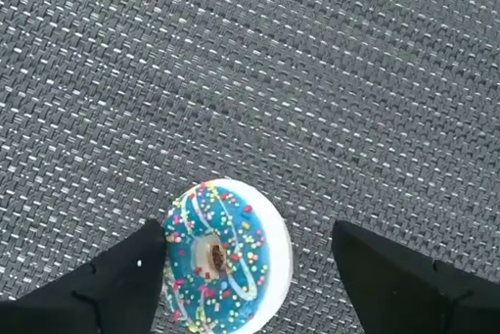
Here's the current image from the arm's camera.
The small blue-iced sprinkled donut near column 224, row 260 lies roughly 16 millimetres from the fingertips.
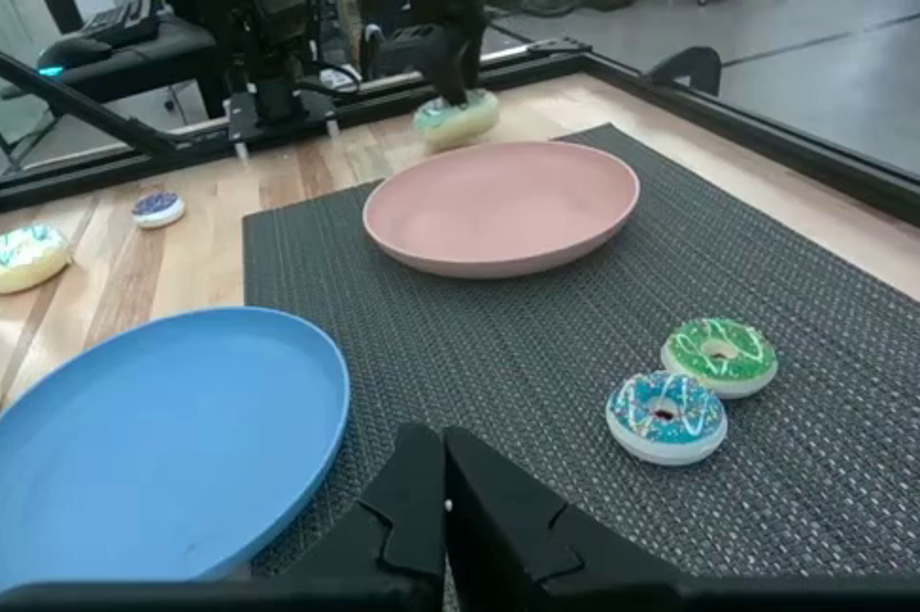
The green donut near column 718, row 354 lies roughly 233 millimetres from the fingertips.
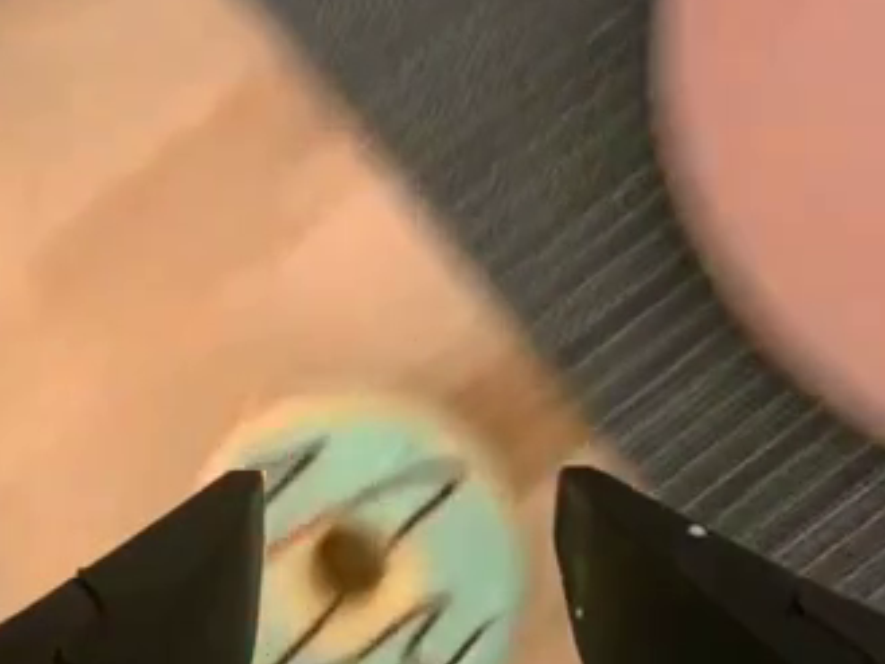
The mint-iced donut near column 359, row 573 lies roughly 107 millimetres from the fingertips.
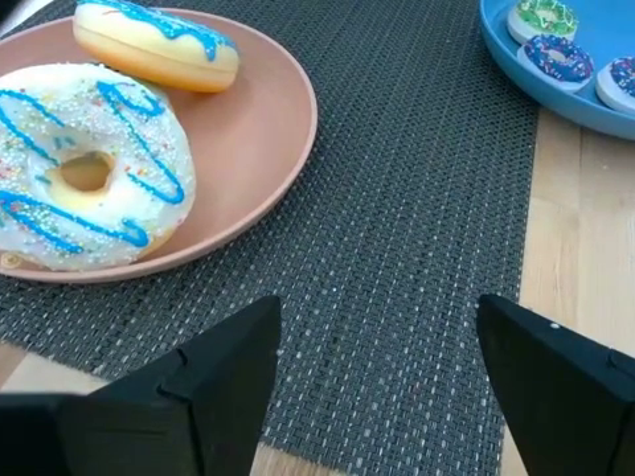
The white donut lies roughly 133 millimetres from the fingertips.
